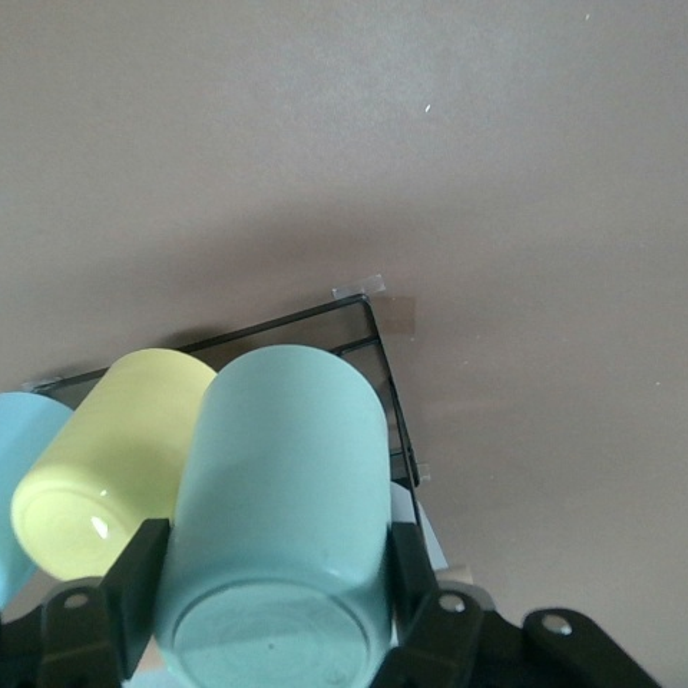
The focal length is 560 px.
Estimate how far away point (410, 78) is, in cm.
29.0
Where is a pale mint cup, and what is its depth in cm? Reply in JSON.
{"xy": [274, 595], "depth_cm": 12.3}
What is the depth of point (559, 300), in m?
0.328
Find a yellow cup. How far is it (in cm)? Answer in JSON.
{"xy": [108, 473], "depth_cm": 19.7}
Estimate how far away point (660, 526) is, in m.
0.378
